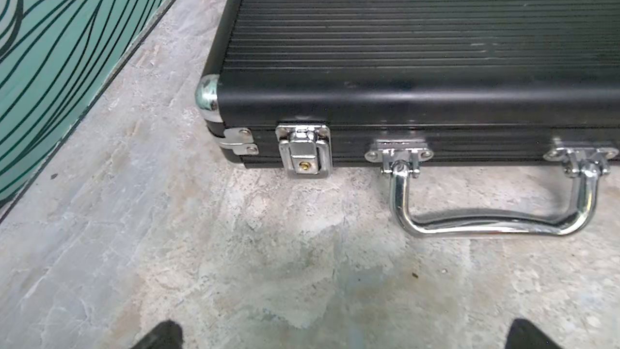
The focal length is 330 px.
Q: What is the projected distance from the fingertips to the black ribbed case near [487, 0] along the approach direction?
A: 13.8 cm.
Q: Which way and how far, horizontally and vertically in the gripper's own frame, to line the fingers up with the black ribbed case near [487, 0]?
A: 8.3 cm to the right, 7.3 cm up.
